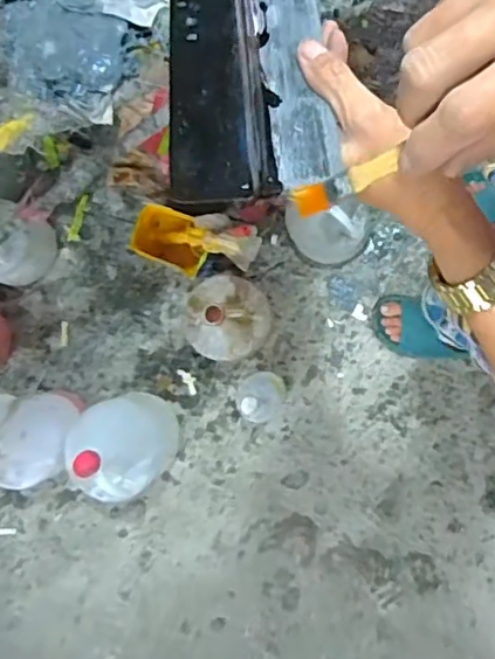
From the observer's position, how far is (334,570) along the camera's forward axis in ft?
4.491

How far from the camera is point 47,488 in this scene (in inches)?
56.89

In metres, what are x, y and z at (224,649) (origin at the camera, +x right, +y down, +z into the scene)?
(-0.033, 0.560, 1.373)

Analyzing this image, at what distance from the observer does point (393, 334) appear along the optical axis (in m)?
1.335

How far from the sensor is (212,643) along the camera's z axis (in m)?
1.378

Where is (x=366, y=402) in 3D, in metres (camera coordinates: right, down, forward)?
(0.245, 0.134, 1.371)

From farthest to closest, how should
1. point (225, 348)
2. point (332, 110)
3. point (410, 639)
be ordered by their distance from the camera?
point (410, 639)
point (225, 348)
point (332, 110)

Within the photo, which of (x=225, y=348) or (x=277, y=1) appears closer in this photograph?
(x=277, y=1)

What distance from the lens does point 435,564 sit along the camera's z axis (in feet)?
4.421

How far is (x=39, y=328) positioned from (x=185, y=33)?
1.164 metres

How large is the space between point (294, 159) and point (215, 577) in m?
1.197

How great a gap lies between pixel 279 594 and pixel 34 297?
76.3 cm

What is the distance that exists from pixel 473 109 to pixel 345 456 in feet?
3.936

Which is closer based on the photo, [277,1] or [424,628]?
[277,1]

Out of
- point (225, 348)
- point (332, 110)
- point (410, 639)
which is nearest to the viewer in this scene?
point (332, 110)

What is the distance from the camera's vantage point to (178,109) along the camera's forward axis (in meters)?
0.354

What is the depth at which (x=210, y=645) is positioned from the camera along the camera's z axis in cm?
137.8

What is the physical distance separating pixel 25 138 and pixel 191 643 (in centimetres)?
102.8

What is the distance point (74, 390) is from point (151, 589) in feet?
1.329

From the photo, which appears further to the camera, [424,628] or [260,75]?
[424,628]

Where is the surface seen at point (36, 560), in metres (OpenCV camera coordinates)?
(-0.398, 0.420, 1.446)

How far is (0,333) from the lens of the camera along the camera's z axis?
4.715ft

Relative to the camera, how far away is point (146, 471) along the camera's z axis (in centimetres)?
124.7
